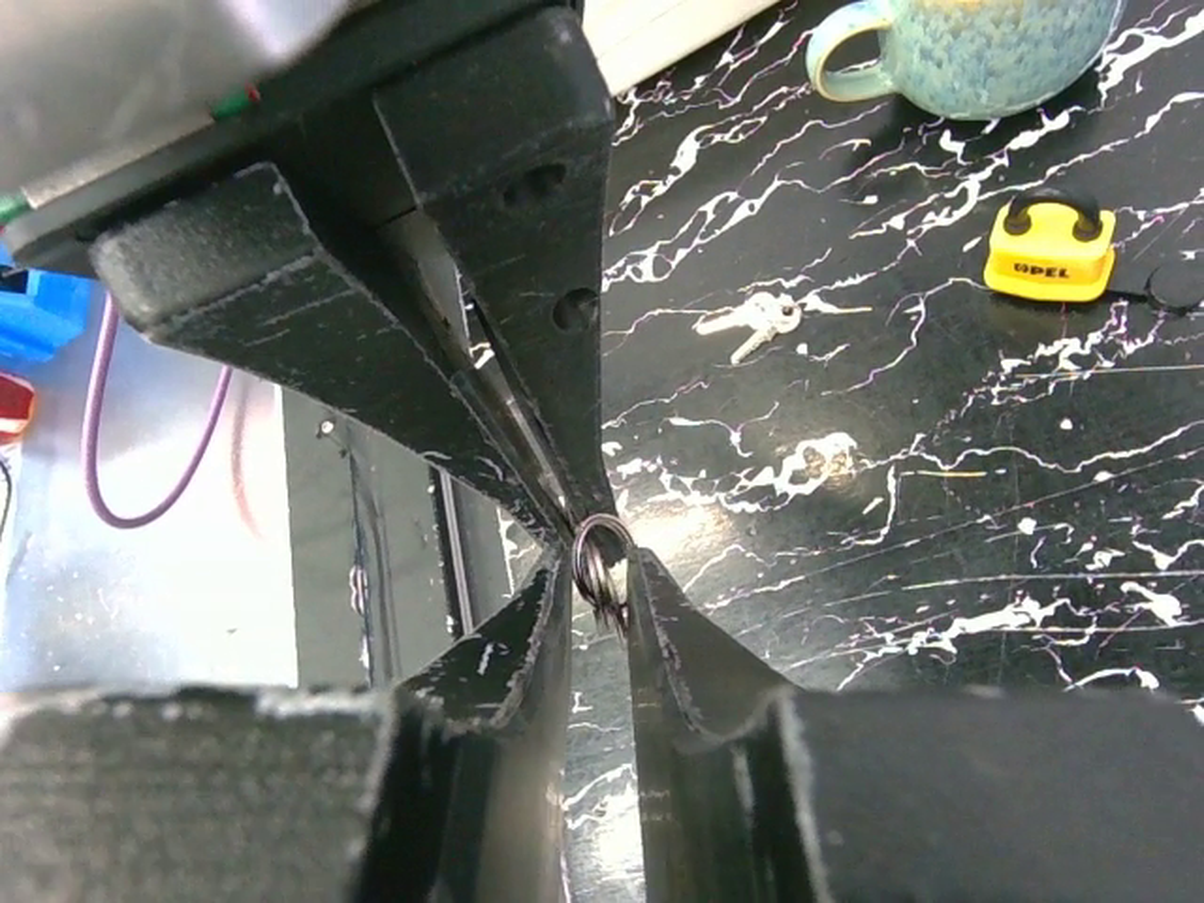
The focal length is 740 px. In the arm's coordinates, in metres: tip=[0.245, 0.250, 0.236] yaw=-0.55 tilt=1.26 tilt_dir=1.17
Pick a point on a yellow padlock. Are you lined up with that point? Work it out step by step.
Yellow padlock: at (1050, 236)
Where the gripper would land if lowered straight down: (602, 556)
Error right in the picture ~ 0.126 m
Error up in the picture ~ 0.162 m
Picture right, in the arm's axes = (cos(yaw), sin(yaw)) = (cos(-0.55), sin(-0.55)) = (0.853, -0.523)
Picture up, in the arm's axes = (-sin(yaw), cos(yaw)) = (0.523, 0.853)
Move = error right * picture right + error up * picture up = 0.126 * (0.853, -0.523) + 0.162 * (0.523, 0.853) = (0.192, 0.072) m
Goal = tip + move = (0.245, 0.250) + (0.192, 0.072) = (0.437, 0.322) m
Distance to move = sqrt(0.192**2 + 0.072**2) = 0.205 m
Lined up (within 0.02 m)? 0.205 >= 0.02, so no
